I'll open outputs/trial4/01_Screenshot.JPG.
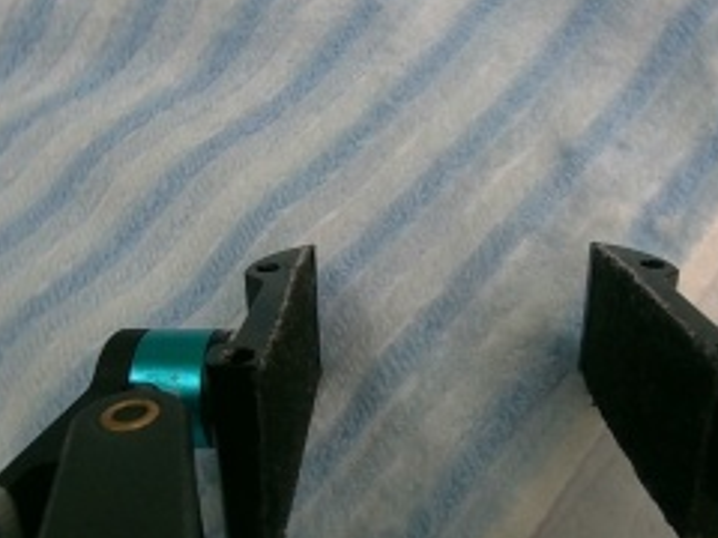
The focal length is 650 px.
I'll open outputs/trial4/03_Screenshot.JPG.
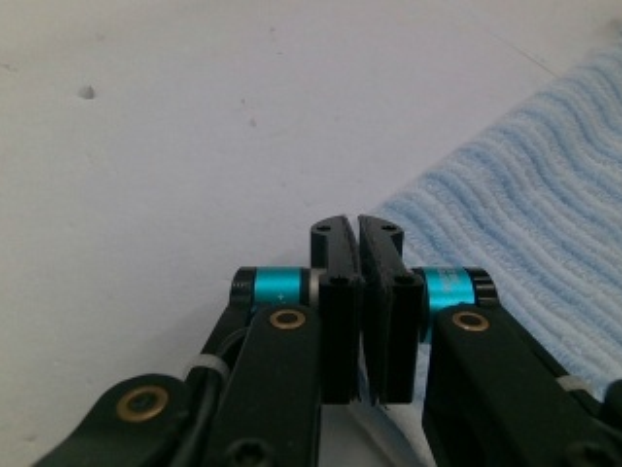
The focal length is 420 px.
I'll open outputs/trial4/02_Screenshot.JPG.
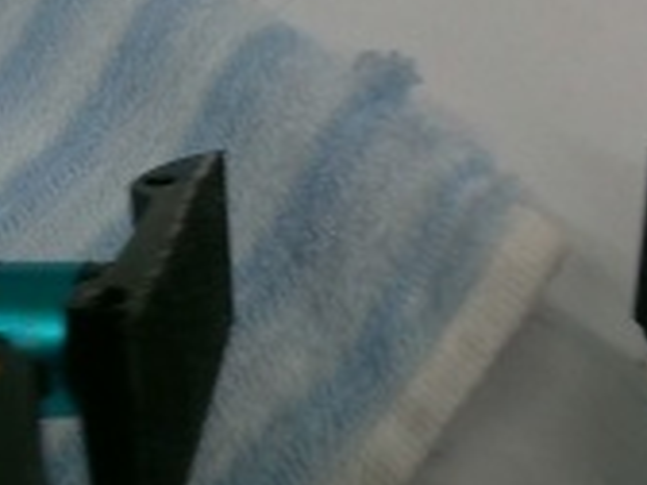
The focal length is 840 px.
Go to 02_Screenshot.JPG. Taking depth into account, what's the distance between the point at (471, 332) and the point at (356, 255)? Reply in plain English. Best guess: 0.015m.
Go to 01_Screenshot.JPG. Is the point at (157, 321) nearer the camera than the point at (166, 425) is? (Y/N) N
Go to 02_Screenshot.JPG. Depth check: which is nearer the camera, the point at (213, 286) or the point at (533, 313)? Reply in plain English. The nearer one is the point at (213, 286).
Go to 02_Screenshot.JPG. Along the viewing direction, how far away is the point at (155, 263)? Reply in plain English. It's roughly 0.073m from the lens.
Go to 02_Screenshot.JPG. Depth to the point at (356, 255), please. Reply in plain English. That's 0.095m.
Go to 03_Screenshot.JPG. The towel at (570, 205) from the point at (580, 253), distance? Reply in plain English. They're about 0.027m apart.
